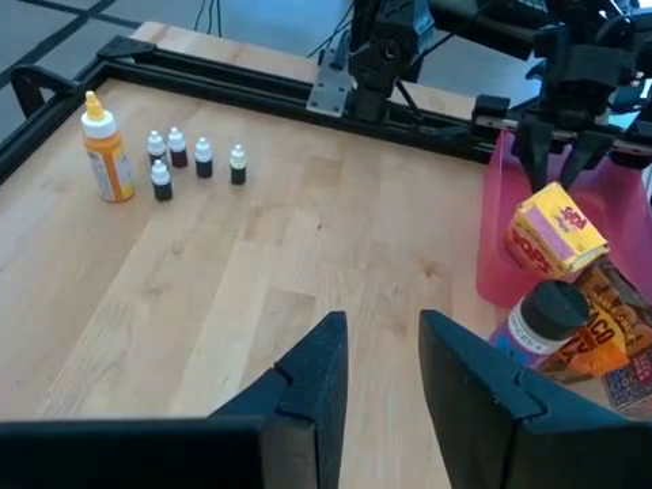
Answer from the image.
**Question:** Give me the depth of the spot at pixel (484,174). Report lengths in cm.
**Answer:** 60.3 cm

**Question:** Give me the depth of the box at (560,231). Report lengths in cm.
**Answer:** 37.3 cm

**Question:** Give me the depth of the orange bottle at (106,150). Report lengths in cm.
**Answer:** 42.2 cm

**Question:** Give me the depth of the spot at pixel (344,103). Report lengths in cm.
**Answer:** 62.0 cm

